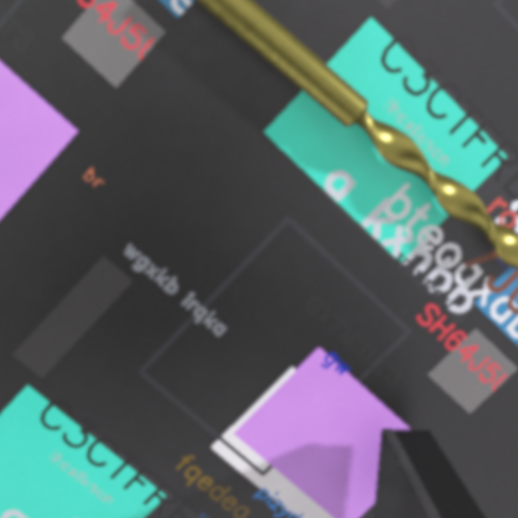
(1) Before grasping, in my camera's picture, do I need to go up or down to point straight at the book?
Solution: Seen from the hand camera, aiming at the book calls for a shift up.
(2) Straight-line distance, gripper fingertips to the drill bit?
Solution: The straight-line distance between the gripper tips and the drill bit is 5.8 centimetres.
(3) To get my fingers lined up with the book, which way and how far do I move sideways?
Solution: For the fingers to line up with the book, the hand should shift 1.1 centimetres to the right.
